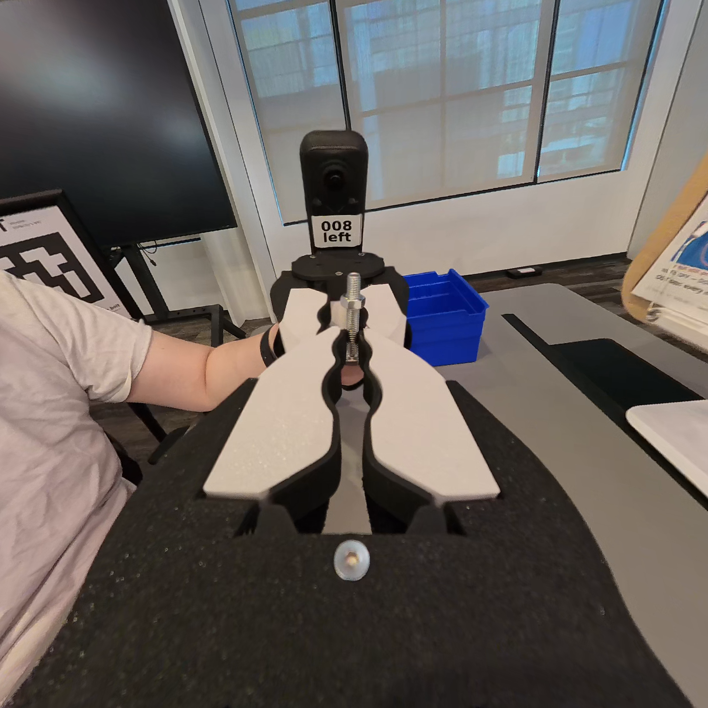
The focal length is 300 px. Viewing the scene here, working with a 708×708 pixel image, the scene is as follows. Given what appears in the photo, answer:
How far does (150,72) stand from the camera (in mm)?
1209

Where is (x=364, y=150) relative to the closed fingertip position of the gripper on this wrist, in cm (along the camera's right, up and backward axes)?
(0.7, 12.1, -4.8)

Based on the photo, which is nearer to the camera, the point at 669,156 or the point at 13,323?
the point at 13,323

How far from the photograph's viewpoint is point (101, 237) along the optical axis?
151.5 centimetres

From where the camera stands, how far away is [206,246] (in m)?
2.41

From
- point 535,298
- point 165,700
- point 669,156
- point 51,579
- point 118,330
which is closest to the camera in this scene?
point 165,700

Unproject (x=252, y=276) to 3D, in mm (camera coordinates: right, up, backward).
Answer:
(-937, 716, -2729)

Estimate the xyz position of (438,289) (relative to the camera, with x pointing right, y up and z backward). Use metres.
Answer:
(0.179, 0.136, -0.627)

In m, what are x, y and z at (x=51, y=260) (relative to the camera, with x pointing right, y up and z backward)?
(-0.628, 0.193, -0.616)

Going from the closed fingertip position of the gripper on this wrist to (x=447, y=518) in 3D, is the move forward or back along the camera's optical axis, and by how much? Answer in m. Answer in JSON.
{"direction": "back", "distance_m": 0.083}

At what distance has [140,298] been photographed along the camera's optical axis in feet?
9.28

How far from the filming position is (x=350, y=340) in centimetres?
13.4

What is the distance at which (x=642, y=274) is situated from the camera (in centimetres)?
31.0

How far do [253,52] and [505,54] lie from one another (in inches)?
72.88

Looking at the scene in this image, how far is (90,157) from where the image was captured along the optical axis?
4.394 feet

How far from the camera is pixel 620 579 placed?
0.745 feet

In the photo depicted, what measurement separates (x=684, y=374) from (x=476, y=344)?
0.865ft

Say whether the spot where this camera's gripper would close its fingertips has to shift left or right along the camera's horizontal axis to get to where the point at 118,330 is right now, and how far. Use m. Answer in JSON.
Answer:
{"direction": "left", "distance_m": 0.297}

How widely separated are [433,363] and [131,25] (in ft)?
5.69

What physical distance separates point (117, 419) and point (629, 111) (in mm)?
4295

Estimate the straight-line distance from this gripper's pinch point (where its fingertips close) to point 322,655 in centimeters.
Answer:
11.5

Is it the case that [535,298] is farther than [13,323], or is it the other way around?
[535,298]

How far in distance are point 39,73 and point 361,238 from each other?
1889mm

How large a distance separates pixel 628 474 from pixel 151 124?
1.89 meters

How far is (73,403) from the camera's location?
35.4cm

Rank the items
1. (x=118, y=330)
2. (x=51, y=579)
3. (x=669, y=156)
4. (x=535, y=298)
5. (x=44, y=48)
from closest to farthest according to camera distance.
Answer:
1. (x=51, y=579)
2. (x=118, y=330)
3. (x=535, y=298)
4. (x=44, y=48)
5. (x=669, y=156)

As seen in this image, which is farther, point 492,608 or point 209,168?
point 209,168
